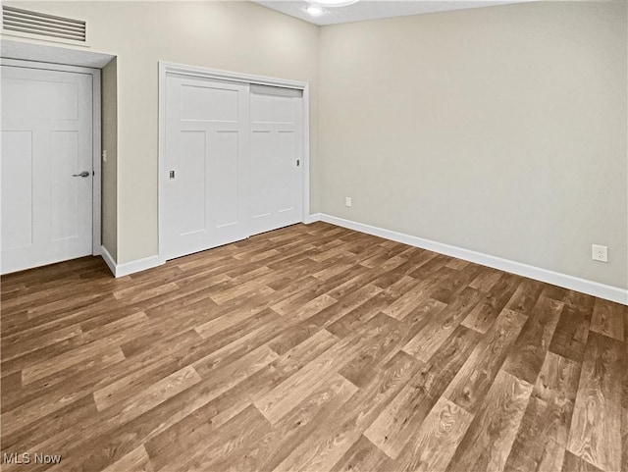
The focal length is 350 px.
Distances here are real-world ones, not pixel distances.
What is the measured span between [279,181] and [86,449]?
3.84 meters

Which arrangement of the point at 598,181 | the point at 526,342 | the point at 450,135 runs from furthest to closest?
1. the point at 450,135
2. the point at 598,181
3. the point at 526,342

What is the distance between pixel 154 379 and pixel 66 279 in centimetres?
199

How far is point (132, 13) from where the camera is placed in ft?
10.3

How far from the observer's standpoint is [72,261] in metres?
3.78

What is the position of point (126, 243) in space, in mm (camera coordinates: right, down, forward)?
(-1842, 77, 3453)

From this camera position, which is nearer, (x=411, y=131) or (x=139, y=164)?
(x=139, y=164)

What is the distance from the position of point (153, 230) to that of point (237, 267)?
0.94 m

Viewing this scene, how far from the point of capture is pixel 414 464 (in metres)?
1.54

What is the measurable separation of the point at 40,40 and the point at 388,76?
3498mm

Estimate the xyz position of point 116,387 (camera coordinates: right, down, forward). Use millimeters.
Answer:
(-1106, 846, 1972)

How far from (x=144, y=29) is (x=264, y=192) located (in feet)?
7.29

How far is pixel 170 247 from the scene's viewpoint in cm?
385

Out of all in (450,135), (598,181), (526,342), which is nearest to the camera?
(526,342)

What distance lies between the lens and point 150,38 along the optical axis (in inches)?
129

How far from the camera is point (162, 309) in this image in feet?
9.29

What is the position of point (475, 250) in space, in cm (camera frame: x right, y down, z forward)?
(181, 17, 395)

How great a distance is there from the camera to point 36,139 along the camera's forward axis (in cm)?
342

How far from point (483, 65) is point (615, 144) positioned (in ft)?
4.65

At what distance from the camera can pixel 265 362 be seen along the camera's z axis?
2205 millimetres

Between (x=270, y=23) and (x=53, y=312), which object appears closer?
(x=53, y=312)

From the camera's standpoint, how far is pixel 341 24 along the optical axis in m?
4.74
